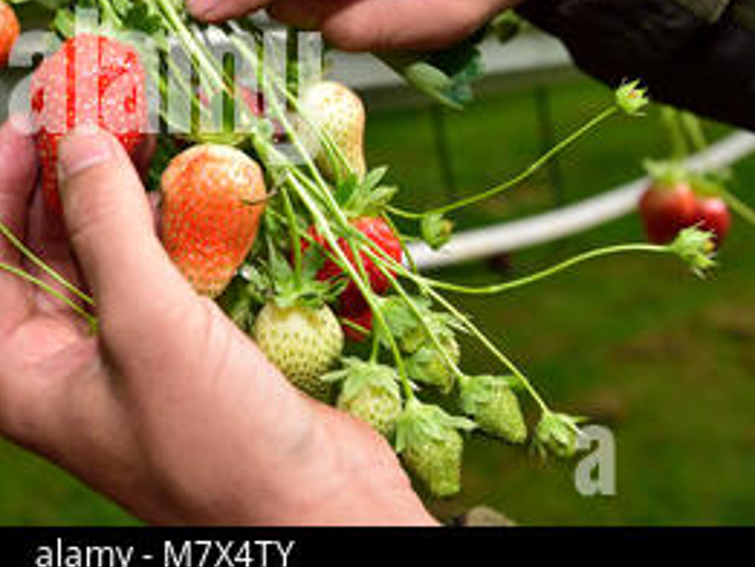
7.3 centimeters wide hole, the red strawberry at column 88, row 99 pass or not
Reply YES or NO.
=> YES.
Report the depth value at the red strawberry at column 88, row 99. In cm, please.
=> 47.4
